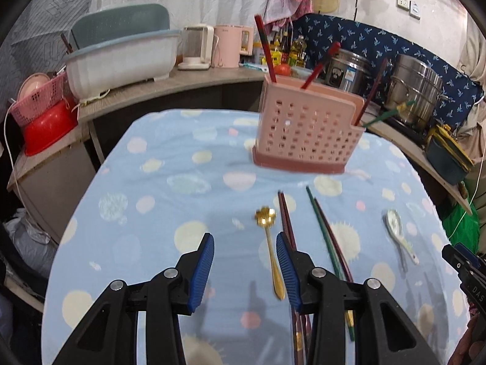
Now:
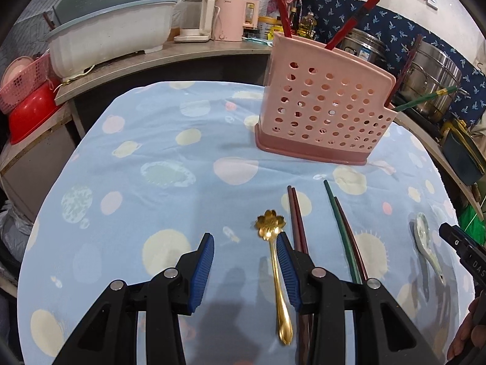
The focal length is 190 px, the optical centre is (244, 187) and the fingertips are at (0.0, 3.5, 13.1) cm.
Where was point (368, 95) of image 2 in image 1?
[336, 119]
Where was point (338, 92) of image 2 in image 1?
[313, 119]
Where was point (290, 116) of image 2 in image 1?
[278, 139]
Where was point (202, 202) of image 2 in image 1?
[217, 203]
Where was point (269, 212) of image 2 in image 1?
[264, 208]
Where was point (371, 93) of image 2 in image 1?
[339, 118]
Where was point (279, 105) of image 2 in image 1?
[269, 132]
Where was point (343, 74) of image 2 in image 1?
[316, 106]
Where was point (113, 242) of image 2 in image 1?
[149, 232]
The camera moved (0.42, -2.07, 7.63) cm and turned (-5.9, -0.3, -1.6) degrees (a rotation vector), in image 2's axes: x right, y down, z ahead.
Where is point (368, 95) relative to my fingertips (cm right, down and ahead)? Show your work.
Same point in image 1: (336, 119)
Lens distortion: too large to triangulate
Depth ≈ 16.4 cm
Right of the camera ≈ 14.2 cm
Down from the camera ≈ -10.5 cm
Offset = (right, down, depth) − fingertips = (14.2, -10.5, 16.4) − (0.0, 3.5, 13.1) = (14.2, -14.0, 3.3) cm
Is that point where the fingertips would close? no
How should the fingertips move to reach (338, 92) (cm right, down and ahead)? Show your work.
Same point in image 1: (313, 119)
Lens distortion: too large to triangulate
Depth ≈ 16.9 cm
Right of the camera ≈ 10.3 cm
Down from the camera ≈ -10.3 cm
Offset = (right, down, depth) − fingertips = (10.3, -10.3, 16.9) − (0.0, 3.5, 13.1) = (10.3, -13.8, 3.8) cm
Is that point where the fingertips would close? no
